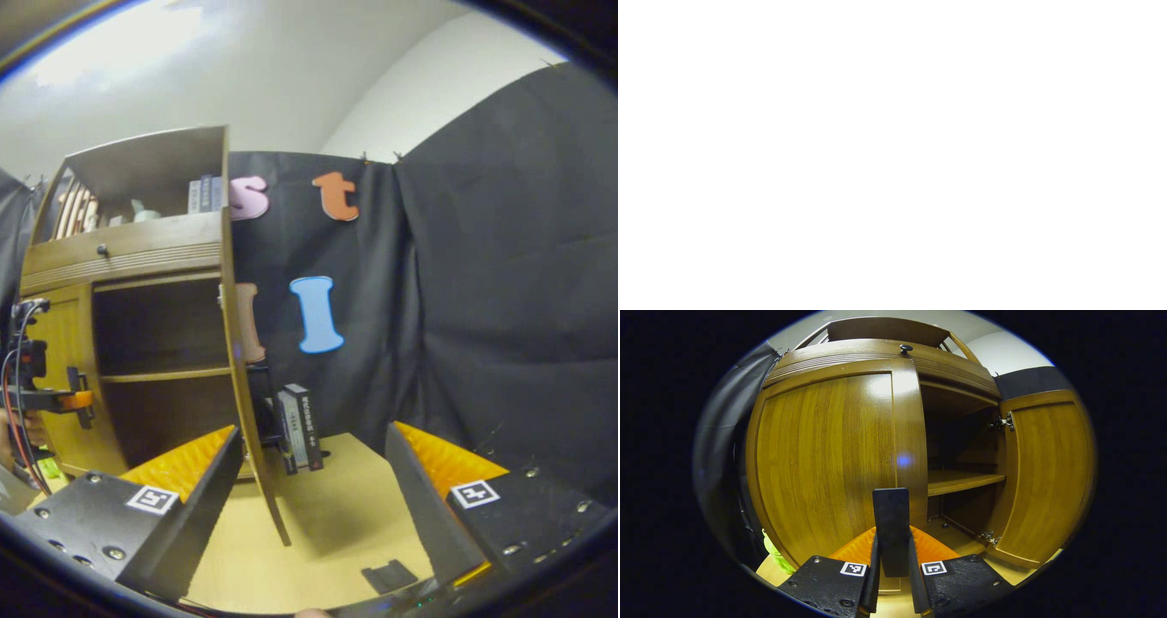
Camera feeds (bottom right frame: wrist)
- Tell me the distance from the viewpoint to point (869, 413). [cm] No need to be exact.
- That's 14 centimeters.
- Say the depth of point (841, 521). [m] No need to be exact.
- 0.14 meters, roughly.
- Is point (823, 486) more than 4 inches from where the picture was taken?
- yes
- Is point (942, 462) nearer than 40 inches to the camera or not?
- yes
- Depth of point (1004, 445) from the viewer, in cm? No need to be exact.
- Approximately 25 centimeters.
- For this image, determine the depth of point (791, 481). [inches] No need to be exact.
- Depth: 5 inches.
